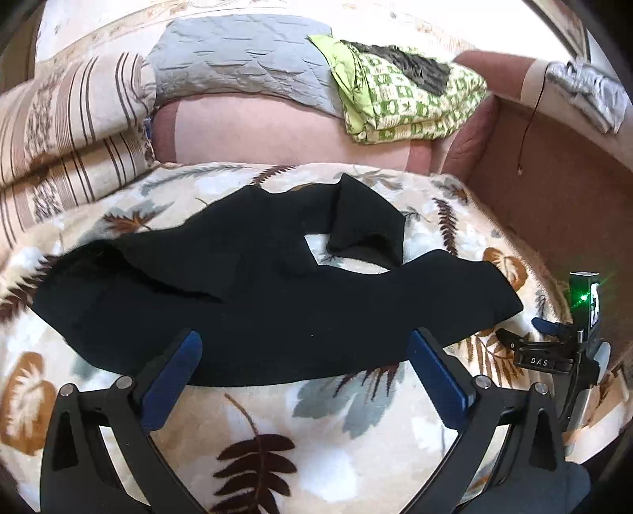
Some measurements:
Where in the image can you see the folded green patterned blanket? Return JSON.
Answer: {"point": [412, 102]}
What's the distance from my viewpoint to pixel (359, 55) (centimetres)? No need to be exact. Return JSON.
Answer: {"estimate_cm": 44}
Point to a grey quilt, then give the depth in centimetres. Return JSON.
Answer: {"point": [241, 64], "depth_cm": 42}
